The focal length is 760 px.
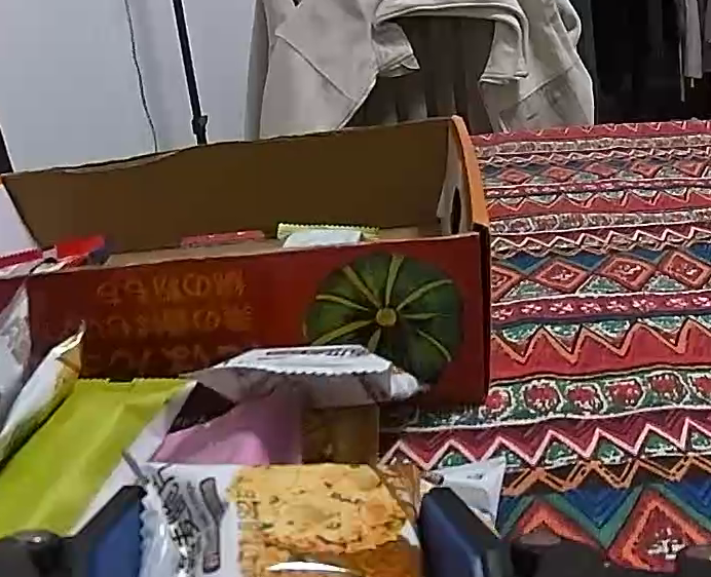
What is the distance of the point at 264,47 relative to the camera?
4.042 ft

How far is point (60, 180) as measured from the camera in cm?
50.3

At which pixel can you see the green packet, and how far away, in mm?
(50,466), 208 mm

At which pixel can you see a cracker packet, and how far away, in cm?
(287, 569), 11.1 cm

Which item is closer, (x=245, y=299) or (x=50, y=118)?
(x=245, y=299)

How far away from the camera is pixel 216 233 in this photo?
0.507 m

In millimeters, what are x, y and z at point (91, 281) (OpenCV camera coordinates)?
(-99, -3, 278)

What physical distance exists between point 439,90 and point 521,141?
0.591 m

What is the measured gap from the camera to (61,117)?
1514 millimetres

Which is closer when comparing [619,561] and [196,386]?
[619,561]

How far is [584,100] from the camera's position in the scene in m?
1.191

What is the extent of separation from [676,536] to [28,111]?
1.461 m

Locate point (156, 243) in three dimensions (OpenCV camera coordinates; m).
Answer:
(-0.136, -0.031, 0.515)

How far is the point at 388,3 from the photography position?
1173 mm

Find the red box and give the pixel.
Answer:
(184, 302)

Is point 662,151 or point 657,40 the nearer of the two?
point 662,151

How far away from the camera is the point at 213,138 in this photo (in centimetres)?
191.8

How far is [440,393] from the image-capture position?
0.288 meters

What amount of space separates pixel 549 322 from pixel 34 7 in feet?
4.694

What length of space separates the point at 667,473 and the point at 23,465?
0.206m
